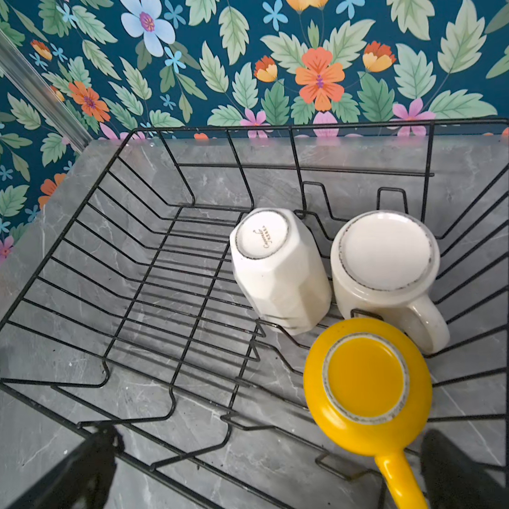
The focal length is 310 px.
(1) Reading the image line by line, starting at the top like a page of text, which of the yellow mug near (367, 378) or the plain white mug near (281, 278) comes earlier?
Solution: the plain white mug
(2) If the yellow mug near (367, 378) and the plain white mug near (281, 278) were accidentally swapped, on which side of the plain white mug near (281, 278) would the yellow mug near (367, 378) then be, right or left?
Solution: left
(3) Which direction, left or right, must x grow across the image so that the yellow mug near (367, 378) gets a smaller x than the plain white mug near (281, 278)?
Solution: left
